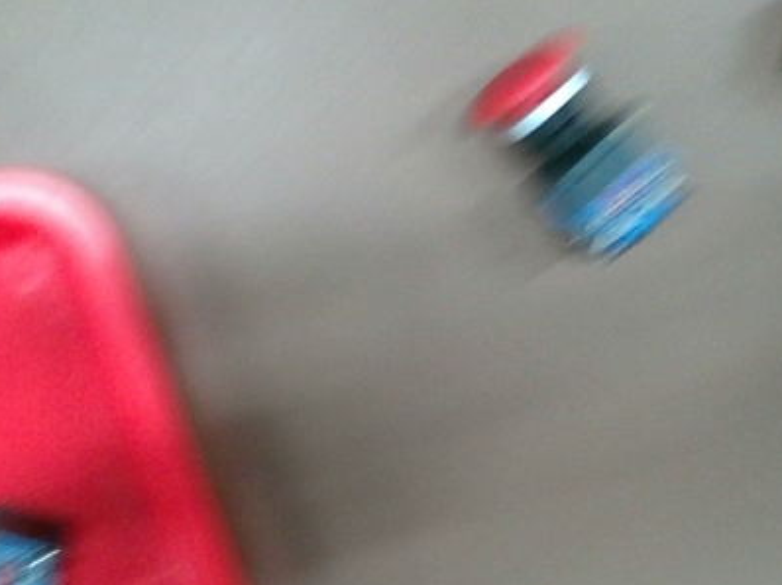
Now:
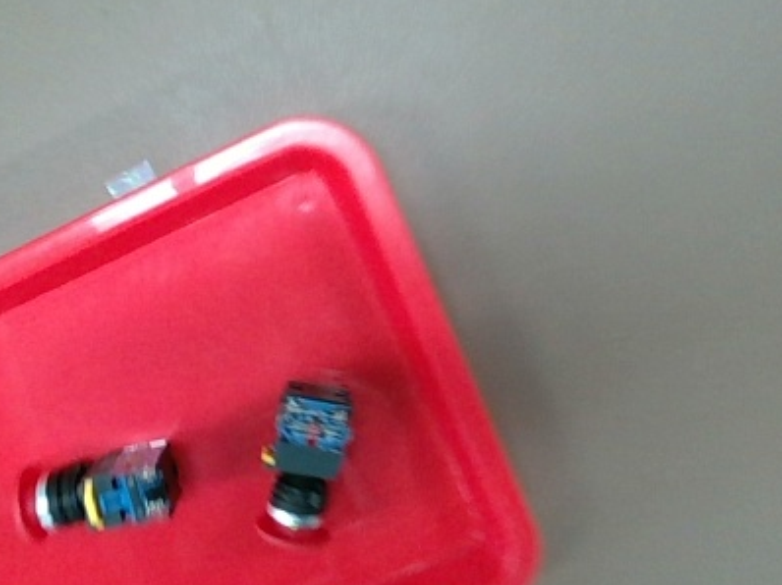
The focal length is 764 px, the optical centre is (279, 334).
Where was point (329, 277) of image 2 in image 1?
[52, 374]
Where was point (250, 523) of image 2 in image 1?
out of view
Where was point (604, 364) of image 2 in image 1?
[381, 506]
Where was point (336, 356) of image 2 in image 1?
[55, 472]
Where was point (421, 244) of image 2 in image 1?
[173, 344]
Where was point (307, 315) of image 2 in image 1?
[20, 418]
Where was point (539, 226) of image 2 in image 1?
[318, 338]
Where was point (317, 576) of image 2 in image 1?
out of view
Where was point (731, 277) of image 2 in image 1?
[529, 419]
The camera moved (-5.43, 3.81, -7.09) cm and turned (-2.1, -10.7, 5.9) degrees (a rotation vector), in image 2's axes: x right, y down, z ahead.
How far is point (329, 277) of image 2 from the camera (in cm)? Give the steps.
In image 1: (52, 374)
Lens distortion: small
With the camera's turn undone = (52, 374) rotated by (2.1, 10.7, -5.9) degrees = (204, 360)
Disparity in x = 204 - 329 = -125 px
Pixels from centre = 204 - 279 = -75 px
Depth = (focal length * move right - pixels from centre * move ahead) / disparity = (764 * (-5.43) - (-75) * (-7.09)) / (-125) = (-4148.52 - 531.75) / (-125) = -4680.27 / (-125) = 37.4 cm
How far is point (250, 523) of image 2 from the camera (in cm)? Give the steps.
In image 1: out of view, so can't triangulate
Depth by eye ≈ 40.4 cm
